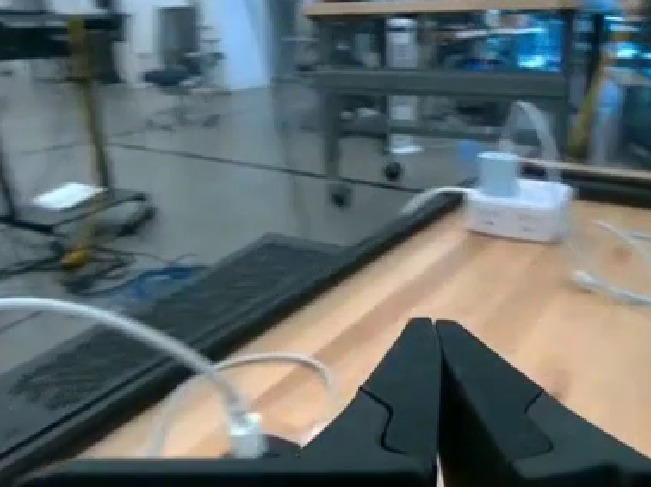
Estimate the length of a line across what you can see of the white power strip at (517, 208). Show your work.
Actual size ≈ 10.7 cm
Edges: (465, 202), (566, 214)
Size in pixels = √((566 - 465)² + (214 - 202)²) = 102 px
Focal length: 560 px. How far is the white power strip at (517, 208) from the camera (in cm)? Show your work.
Distance = focal length × actual size / size in pixels = 560 × 10.7 / 102 = 58.7 cm
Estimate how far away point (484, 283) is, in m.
0.497
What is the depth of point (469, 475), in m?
0.078
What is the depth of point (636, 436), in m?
0.308
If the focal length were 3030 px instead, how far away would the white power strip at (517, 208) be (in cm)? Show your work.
Distance = focal length × actual size / size in pixels = 3030 × 10.7 / 102 = 317.9 cm
